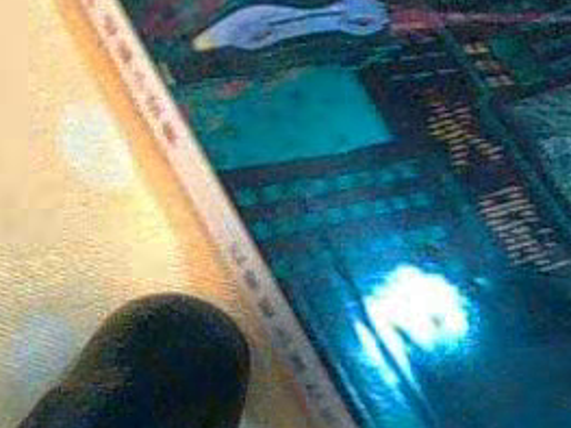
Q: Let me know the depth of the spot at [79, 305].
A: Roughly 10.8 cm.
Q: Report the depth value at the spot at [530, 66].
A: Roughly 12.7 cm.
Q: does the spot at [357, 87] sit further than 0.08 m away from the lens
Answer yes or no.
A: Yes.
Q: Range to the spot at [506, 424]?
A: Roughly 10.0 cm.
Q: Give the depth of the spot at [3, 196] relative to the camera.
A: Roughly 11.1 cm.
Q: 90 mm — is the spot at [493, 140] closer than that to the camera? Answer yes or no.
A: No.
